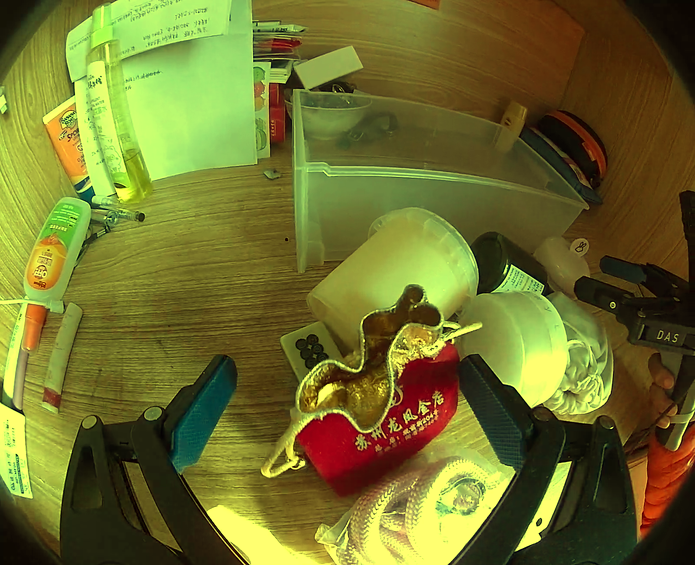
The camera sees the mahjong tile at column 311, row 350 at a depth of 12.4 centimetres.
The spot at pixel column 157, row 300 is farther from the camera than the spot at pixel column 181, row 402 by 7.7 centimetres.
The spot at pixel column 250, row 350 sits 13.7 centimetres from the camera.
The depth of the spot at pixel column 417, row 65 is 28.3 centimetres.
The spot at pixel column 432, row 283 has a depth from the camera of 10.7 centimetres.
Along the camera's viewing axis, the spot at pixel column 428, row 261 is 10.8 centimetres out.
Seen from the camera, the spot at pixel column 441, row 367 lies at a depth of 9.7 centimetres.
